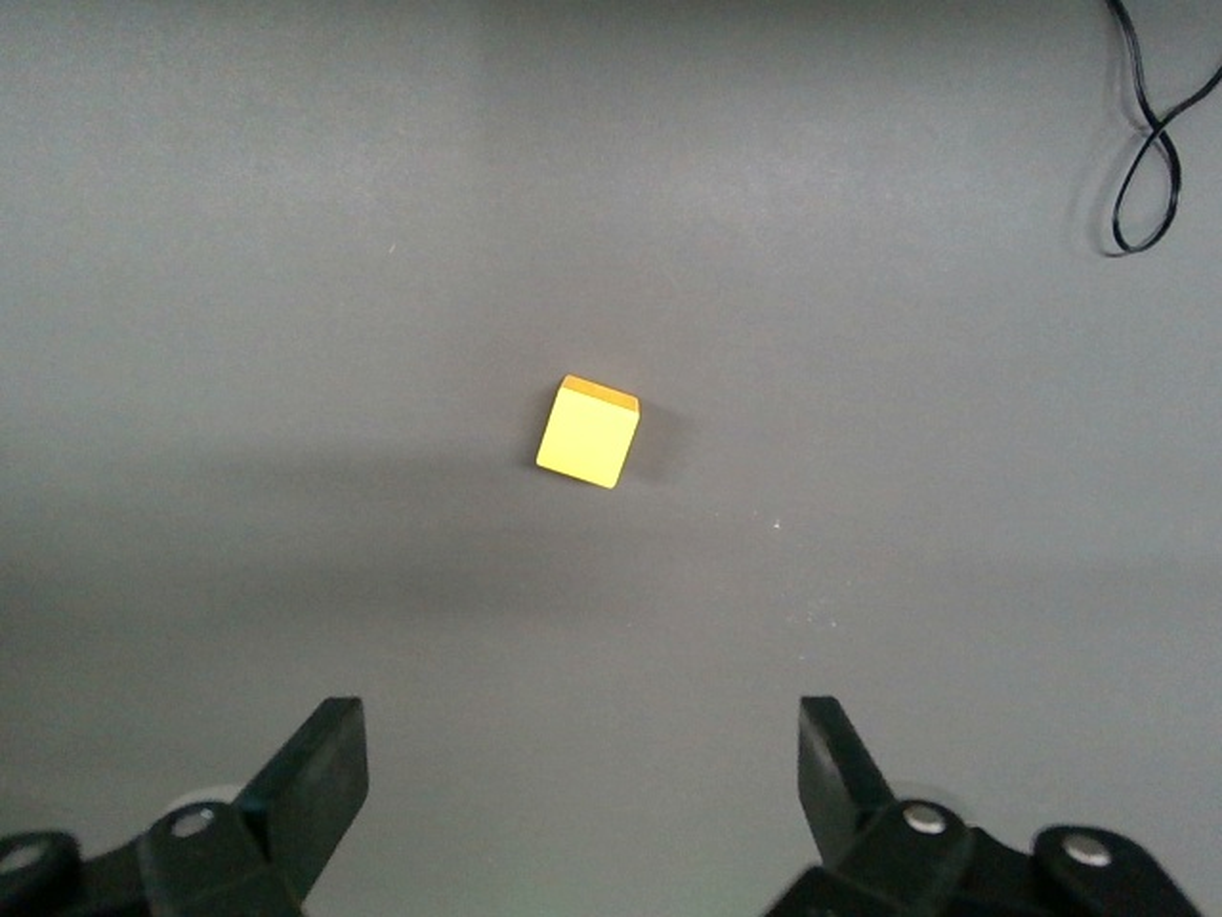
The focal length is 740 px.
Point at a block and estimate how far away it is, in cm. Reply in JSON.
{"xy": [589, 432], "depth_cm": 44.2}
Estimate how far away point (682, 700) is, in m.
0.548
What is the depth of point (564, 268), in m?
0.467
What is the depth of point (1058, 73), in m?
0.438
